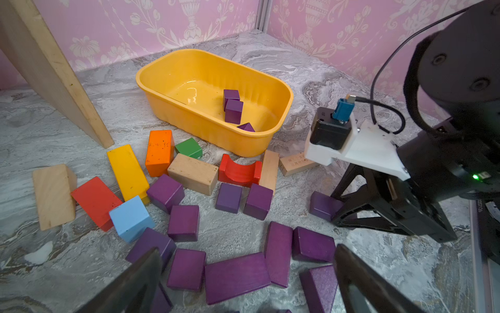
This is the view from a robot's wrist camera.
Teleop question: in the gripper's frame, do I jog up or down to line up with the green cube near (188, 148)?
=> down
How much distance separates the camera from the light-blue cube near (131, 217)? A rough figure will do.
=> 18 centimeters
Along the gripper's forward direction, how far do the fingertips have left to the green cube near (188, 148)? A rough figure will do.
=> 18 centimeters
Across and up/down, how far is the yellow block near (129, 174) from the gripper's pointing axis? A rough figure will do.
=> 15 centimeters to the left, 4 centimeters down
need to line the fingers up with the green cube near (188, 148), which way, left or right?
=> left
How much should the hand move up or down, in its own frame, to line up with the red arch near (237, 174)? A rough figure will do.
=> 5 centimeters down
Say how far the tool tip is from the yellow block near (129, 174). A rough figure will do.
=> 20 centimeters
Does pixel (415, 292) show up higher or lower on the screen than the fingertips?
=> lower
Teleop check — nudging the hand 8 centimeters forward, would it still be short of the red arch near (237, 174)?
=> yes
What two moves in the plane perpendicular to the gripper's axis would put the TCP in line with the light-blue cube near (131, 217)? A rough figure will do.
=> 12 centimeters to the left, 5 centimeters down
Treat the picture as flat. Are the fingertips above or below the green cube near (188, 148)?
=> below
